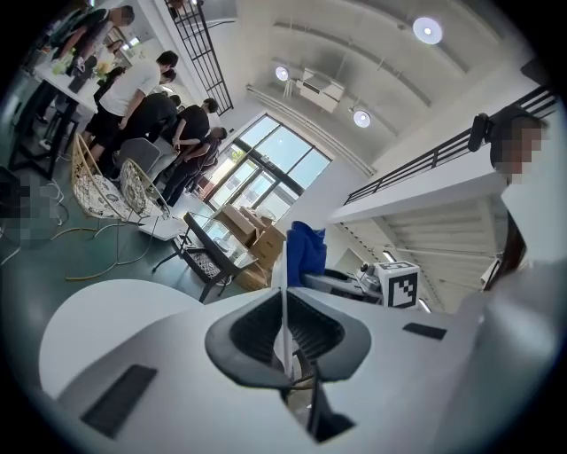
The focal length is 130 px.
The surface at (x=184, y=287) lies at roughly 108 centimeters from the camera.
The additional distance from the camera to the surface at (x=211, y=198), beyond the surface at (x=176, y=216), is 248 centimeters.
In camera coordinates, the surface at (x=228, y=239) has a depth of 115 centimeters.
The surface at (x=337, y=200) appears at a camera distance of 435 centimeters.
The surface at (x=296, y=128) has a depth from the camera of 450 centimeters.
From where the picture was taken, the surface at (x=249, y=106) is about 449 centimeters away.
